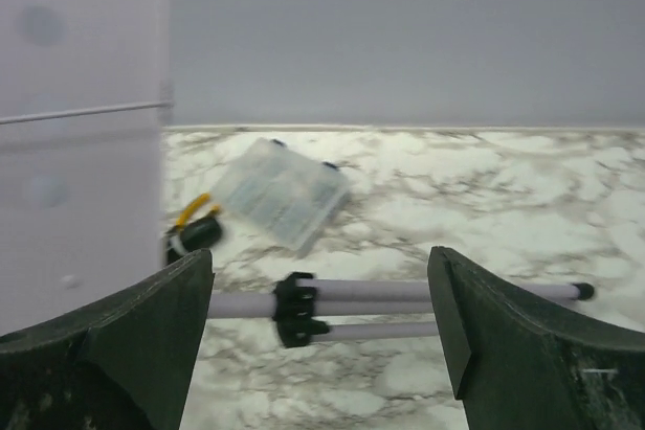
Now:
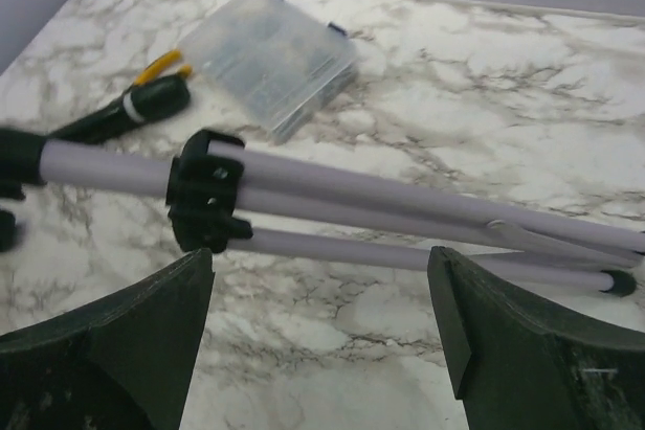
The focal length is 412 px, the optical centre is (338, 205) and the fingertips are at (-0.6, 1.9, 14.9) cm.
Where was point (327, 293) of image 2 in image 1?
[362, 368]
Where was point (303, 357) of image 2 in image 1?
[353, 422]
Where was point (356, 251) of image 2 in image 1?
[381, 330]
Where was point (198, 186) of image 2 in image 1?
[292, 306]
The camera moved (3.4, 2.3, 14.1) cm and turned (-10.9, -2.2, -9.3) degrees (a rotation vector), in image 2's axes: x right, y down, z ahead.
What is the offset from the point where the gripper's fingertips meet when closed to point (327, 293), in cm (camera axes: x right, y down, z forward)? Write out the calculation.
Same point in image 1: (362, 368)
Lens distortion: small
Corrected for the turn = (362, 368) rotated by (10.9, 2.2, 9.3) degrees = (357, 286)
Disparity in x = 357 - 327 = 30 px
Pixels from centre = 357 - 338 = 19 px
Depth = (focal length * move right - pixels from centre * move ahead) / disparity = (412 * 3.4 - 19 * 14.1) / 30 = (1400.8 - 267.9) / 30 = 1132.9 / 30 = 37.8 cm
Right of the camera = (x - centre x) * depth / focal length = (327 - 338) * 37.8 / 412 = -1.0 cm
Down from the camera = (y - centre y) * depth / focal length = (293 - 205) * 37.8 / 412 = 8.1 cm
Offset = (right, down, depth) - fingertips = (-1.0, 8.1, 37.8) - (-0.6, 1.9, 14.9) = (-0.4, 6.2, 22.9) cm
Between the fingers? no
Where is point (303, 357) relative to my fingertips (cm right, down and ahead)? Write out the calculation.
Same point in image 1: (353, 422)
Lens distortion: small
Corrected for the turn = (353, 422) rotated by (10.9, 2.2, 9.3) degrees = (341, 331)
Disparity in x = 341 - 303 = 38 px
Pixels from centre = 341 - 338 = 3 px
Depth = (focal length * move right - pixels from centre * move ahead) / disparity = (412 * 3.4 - 3 * 14.1) / 38 = (1400.8 - 42.3) / 38 = 1358.5 / 38 = 35.8 cm
Right of the camera = (x - centre x) * depth / focal length = (303 - 338) * 35.8 / 412 = -3.0 cm
Down from the camera = (y - centre y) * depth / focal length = (357 - 205) * 35.8 / 412 = 13.2 cm
Offset = (right, down, depth) - fingertips = (-3.0, 13.2, 35.8) - (-0.6, 1.9, 14.9) = (-2.4, 11.3, 20.9) cm
Between the fingers? no
